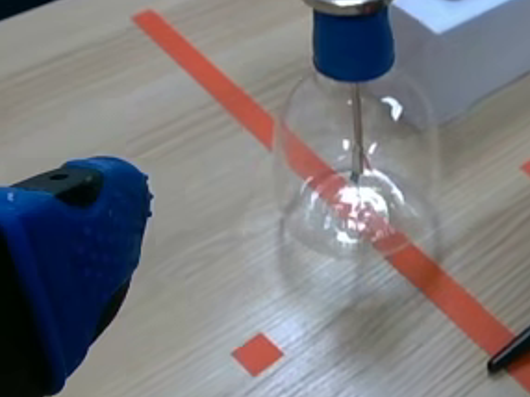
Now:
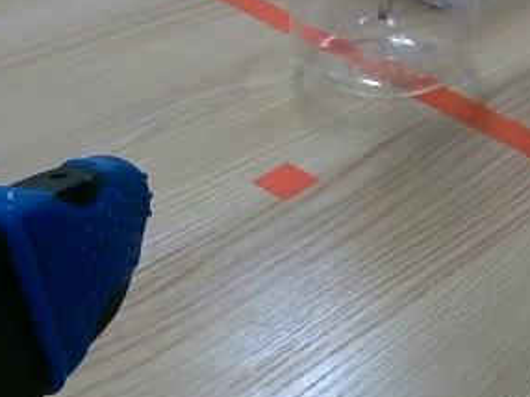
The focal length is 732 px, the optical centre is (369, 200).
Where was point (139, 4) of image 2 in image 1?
[157, 117]
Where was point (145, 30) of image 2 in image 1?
[159, 154]
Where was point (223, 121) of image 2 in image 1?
[215, 277]
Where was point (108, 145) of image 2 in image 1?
hidden
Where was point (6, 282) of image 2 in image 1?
on the gripper
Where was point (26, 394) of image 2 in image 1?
on the gripper
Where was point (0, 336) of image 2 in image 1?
on the gripper
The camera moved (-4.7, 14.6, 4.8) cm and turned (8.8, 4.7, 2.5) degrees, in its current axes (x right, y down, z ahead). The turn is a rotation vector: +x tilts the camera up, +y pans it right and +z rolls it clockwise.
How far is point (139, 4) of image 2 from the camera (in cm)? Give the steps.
Match in image 1: (157, 117)
Lens distortion: small
Without the rotation = (157, 117) rotated by (-8.8, -4.7, -2.5) degrees = (90, 240)
Parallax in y = 240 - 4 = 236 px
Pixels from centre = 240 - 200 = 40 px
Depth = (focal length · move down - pixels from centre · move ahead) / parallax = (732 · 14.6 - 40 · 4.8) / 236 = (10687.2 - 192) / 236 = 10495.2 / 236 = 44.5 cm
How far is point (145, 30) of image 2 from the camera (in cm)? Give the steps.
Match in image 1: (159, 154)
Lens distortion: small
Without the rotation = (159, 154) rotated by (-8.8, -4.7, -2.5) degrees = (92, 278)
Parallax in y = 278 - 30 = 248 px
Pixels from centre = 278 - 200 = 78 px
Depth = (focal length · move down - pixels from centre · move ahead) / parallax = (732 · 14.6 - 78 · 4.8) / 248 = (10687.2 - 374.4) / 248 = 10312.8 / 248 = 41.6 cm
